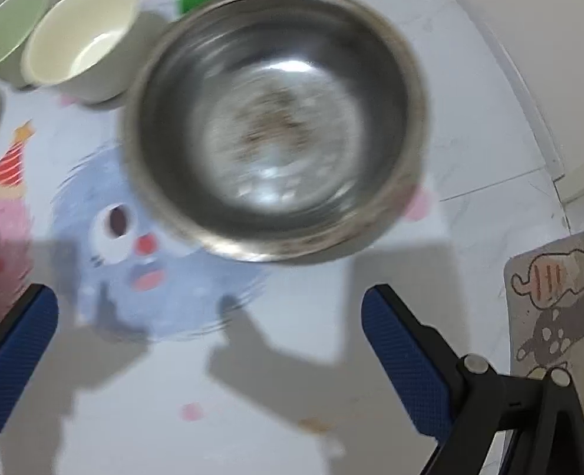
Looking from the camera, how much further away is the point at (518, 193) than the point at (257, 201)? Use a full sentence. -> Compared with the point at (257, 201), the point at (518, 193) is farther from the lens by 26.7 inches.
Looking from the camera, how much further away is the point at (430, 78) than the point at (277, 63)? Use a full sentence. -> Compared with the point at (277, 63), the point at (430, 78) is farther from the lens by 29.9 inches.
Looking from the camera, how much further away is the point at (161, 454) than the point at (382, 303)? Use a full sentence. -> Compared with the point at (382, 303), the point at (161, 454) is farther from the lens by 3.8 inches.
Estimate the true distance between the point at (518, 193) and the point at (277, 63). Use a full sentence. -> The point at (277, 63) lies at a distance from the point at (518, 193) of about 37.6 inches.
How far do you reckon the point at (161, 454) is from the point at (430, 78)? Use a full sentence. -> Between the point at (161, 454) and the point at (430, 78), the distance is 44.9 inches.
